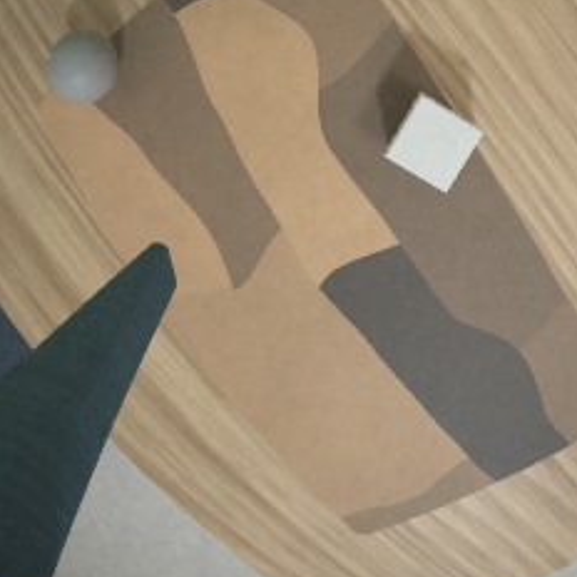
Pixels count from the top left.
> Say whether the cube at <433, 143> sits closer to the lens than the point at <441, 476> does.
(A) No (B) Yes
B
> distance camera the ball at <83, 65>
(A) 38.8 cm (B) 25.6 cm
B
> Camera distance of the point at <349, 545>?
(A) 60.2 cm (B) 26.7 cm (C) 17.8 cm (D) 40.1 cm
D
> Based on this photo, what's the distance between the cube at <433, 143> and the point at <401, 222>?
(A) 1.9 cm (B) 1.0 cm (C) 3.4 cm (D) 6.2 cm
D
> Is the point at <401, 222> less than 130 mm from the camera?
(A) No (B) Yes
A
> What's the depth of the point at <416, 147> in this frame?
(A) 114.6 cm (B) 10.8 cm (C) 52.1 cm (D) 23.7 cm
D
